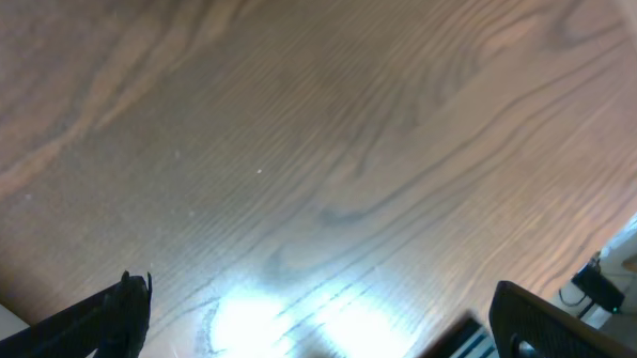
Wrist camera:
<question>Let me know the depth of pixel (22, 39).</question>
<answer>10.5 in</answer>
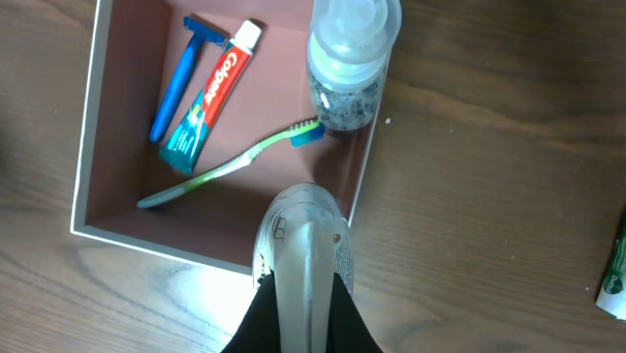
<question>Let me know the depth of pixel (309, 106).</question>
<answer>11.7 in</answer>
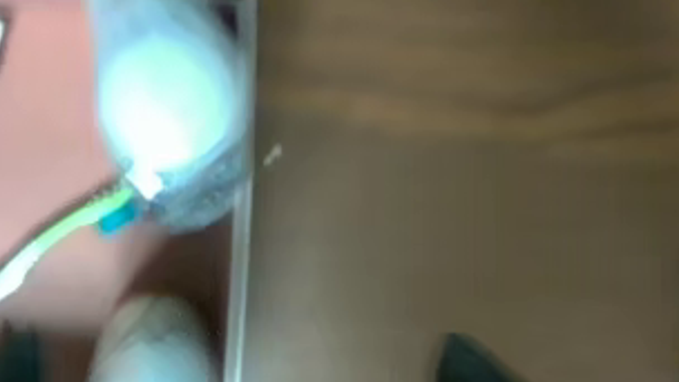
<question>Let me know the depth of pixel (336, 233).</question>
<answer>13.8 in</answer>
